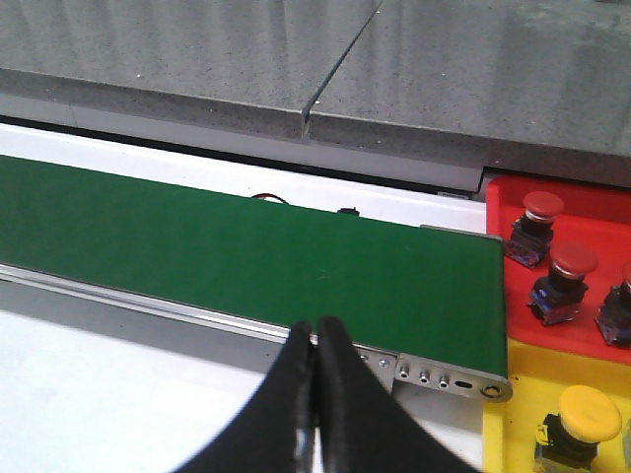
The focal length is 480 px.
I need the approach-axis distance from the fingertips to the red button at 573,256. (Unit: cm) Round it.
29 centimetres
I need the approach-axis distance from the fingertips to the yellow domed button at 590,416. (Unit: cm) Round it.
15 centimetres
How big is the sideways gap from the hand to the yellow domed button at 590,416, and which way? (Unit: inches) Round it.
7 inches to the right
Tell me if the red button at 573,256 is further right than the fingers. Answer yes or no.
yes
